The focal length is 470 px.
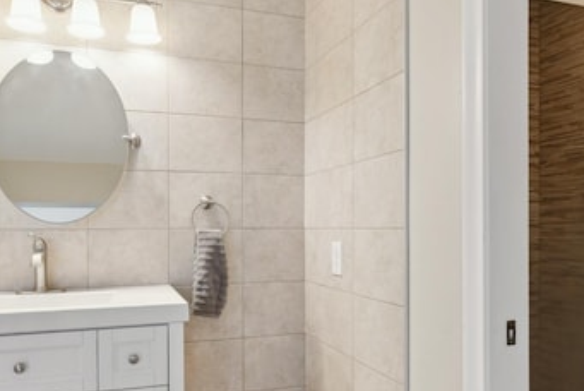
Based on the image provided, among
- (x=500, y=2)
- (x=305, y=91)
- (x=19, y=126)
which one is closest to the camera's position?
(x=500, y=2)

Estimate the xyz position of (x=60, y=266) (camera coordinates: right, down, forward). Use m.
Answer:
(-0.85, 0.26, 1.65)

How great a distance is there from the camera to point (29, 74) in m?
1.68

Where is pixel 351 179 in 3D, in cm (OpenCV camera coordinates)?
(20, -5, 164)

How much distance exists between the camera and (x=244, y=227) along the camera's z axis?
1906 millimetres

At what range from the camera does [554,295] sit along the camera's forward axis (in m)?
1.54

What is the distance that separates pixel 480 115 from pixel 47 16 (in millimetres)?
1529

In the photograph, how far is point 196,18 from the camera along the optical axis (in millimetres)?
1897

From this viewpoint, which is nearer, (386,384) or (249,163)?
(386,384)

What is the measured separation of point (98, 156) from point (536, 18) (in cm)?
155

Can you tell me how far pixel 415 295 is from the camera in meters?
1.29

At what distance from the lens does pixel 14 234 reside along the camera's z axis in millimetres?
1606

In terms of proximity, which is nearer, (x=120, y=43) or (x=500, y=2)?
(x=500, y=2)

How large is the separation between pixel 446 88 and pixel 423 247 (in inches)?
16.0

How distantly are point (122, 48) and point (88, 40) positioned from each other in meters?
0.13

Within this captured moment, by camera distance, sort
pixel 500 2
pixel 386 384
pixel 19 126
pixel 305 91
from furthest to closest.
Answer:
1. pixel 305 91
2. pixel 19 126
3. pixel 386 384
4. pixel 500 2

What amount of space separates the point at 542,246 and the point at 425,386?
636 mm

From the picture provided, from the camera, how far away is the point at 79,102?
173 centimetres

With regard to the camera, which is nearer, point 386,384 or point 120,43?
point 386,384

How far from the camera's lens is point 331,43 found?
1.82 m

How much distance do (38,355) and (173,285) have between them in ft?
2.09

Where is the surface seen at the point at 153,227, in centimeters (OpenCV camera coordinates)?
(-54, 13, 178)

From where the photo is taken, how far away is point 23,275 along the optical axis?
1.60 m
